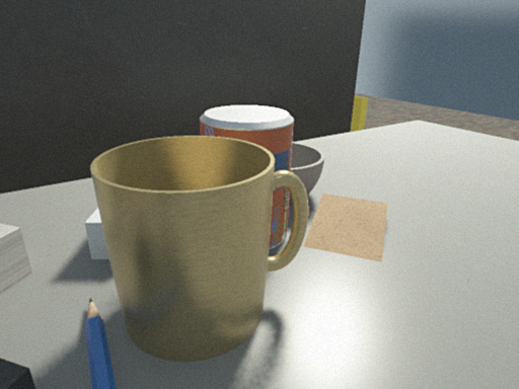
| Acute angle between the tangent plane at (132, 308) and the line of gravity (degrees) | 3 |
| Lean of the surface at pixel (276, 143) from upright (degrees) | 0 |
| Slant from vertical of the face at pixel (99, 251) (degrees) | 0 |
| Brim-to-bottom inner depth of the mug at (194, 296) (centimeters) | 10.1 |
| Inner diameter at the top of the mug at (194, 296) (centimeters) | 9.3 |
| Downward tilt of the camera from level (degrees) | 24 |
